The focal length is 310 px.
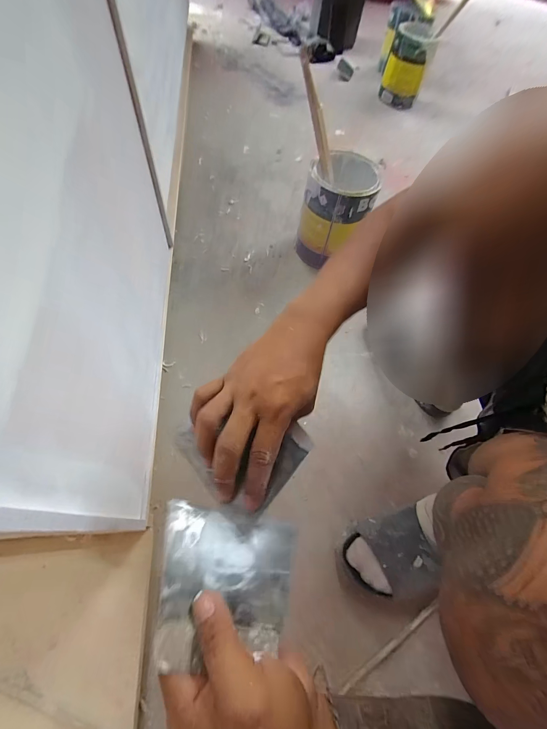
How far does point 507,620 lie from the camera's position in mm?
150

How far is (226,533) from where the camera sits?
24.8 cm

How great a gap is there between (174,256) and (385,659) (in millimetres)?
899

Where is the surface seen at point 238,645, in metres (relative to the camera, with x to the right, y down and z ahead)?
(-0.021, 0.170, 0.186)

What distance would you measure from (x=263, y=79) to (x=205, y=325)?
4.680ft

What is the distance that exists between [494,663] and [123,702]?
18.41 inches

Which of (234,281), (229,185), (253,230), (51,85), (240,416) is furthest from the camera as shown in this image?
(229,185)

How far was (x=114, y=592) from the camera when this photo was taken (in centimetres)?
44.1

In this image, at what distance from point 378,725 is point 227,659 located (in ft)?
0.443

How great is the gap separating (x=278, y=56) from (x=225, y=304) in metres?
1.722

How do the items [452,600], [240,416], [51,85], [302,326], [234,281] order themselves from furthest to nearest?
1. [234,281]
2. [51,85]
3. [302,326]
4. [240,416]
5. [452,600]

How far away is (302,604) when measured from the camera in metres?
0.473

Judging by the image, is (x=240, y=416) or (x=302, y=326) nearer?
(x=240, y=416)

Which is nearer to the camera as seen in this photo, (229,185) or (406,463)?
(406,463)

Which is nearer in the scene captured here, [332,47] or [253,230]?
[253,230]

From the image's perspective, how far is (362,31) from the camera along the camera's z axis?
146.9 centimetres

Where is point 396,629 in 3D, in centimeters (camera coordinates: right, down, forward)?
(18.6, 40.1, 46.5)

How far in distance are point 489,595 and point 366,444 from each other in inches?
17.91

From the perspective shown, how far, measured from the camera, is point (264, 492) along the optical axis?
0.251 meters

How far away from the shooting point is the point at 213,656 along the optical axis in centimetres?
18.1

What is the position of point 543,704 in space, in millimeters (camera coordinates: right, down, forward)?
(120, 152, 137)

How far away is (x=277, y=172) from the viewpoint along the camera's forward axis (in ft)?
3.769

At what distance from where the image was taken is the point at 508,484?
20.9cm
